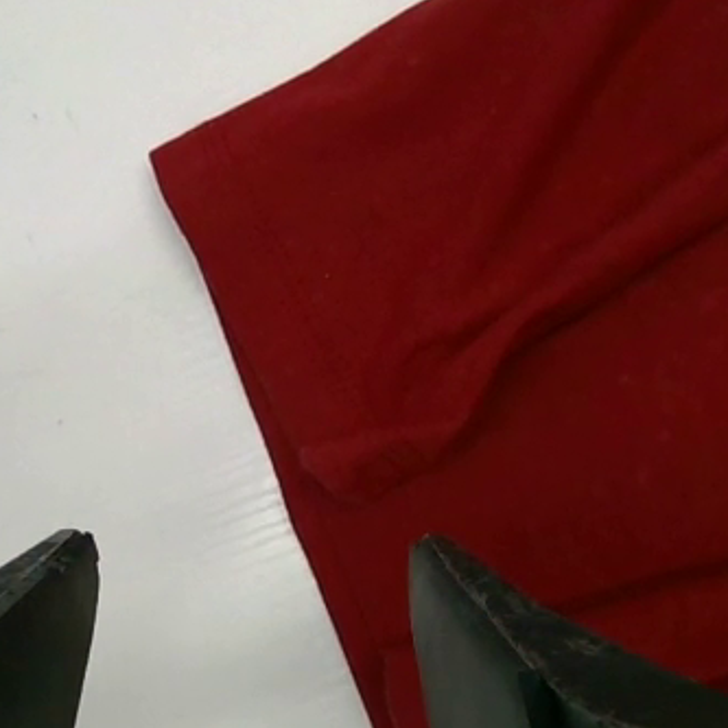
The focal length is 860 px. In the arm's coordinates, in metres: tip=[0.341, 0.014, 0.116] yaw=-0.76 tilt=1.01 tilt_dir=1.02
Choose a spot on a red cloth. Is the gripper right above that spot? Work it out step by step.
Red cloth: pixel (586, 267)
Where the gripper would land: (369, 541)
Error right in the image ≈ 0.061 m
Error up in the image ≈ 0.071 m
Image right, in the arm's axes = (cos(yaw), sin(yaw)) = (cos(-0.76), sin(-0.76)) = (0.725, -0.689)
Image up, in the arm's axes = (-sin(yaw), cos(yaw)) = (0.689, 0.725)
Move = error right × image right + error up × image up = 0.061 × (0.725, -0.689) + 0.071 × (0.689, 0.725) = (0.093, 0.009) m
Target = tip + move = (0.341, 0.014) + (0.093, 0.009) = (0.434, 0.023) m
Length of the move = √(0.093² + 0.009²) = 0.093 m
Lined up (within 0.02 m)? 0.093 ≥ 0.02, so no
